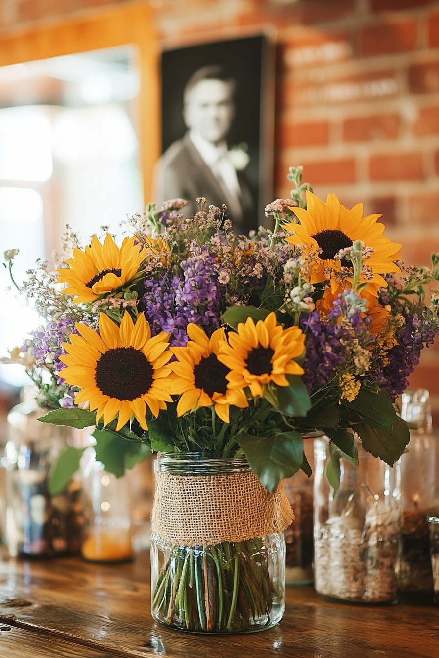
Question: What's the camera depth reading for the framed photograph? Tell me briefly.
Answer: The range from the camera to the framed photograph is 6.1ft.

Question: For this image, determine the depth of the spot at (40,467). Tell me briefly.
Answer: The camera is separated from the spot at (40,467) by 4.5ft.

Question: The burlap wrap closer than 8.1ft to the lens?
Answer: Yep

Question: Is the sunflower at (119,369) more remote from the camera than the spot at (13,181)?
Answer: Nope

